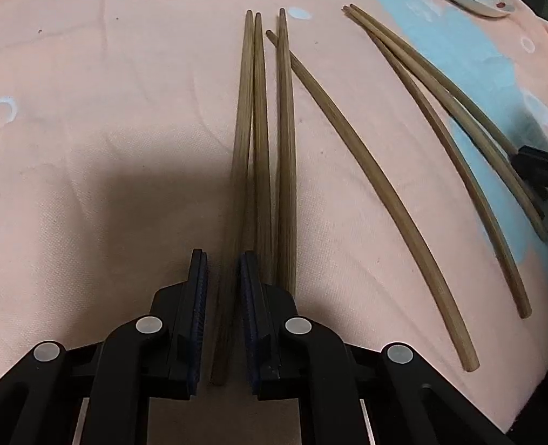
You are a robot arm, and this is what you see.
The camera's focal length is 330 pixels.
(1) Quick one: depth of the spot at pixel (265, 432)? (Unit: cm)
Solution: around 10.4 centimeters
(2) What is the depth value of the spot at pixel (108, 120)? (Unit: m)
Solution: around 0.147 meters
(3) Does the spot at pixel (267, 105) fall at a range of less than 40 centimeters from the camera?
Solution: yes
